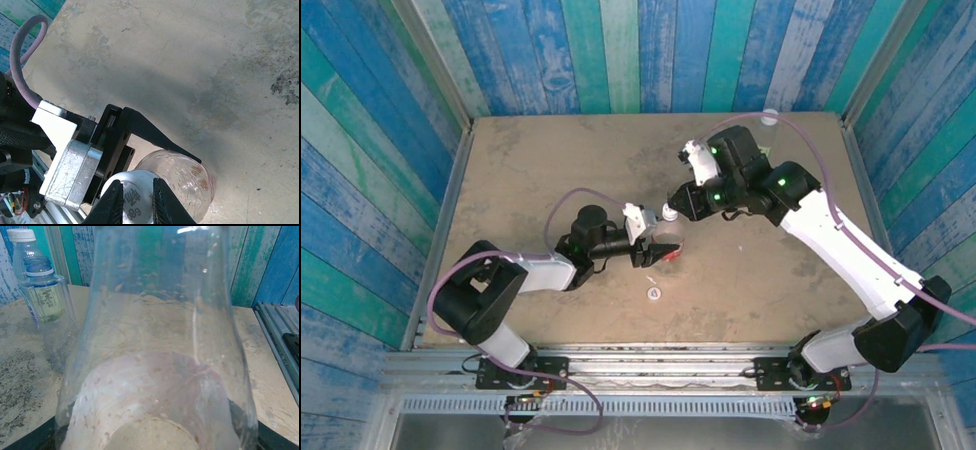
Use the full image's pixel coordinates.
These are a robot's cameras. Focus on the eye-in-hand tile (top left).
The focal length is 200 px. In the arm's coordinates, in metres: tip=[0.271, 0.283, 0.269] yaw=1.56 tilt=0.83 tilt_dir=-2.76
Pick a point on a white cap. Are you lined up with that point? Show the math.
White cap: pixel (134, 204)
Where the gripper would land if lowered straight down: (144, 188)
Error right in the image: about -0.005 m
Error up in the image: about -0.008 m
Image right, in the arm's axes = (cos(yaw), sin(yaw)) = (cos(1.56), sin(1.56)) = (0.011, 1.000)
Image up, in the arm's axes = (-sin(yaw), cos(yaw)) = (-1.000, 0.011)
Move = error right * image right + error up * image up = -0.005 * (0.011, 1.000) + (-0.008) * (-1.000, 0.011) = (0.008, -0.005) m
New position = tip + move = (0.271, 0.283) + (0.008, -0.005) = (0.279, 0.278) m
Distance to move = sqrt(0.008^2 + (-0.005)^2) = 0.009 m
Lined up (within 0.02 m)? 0.009 < 0.02, so yes
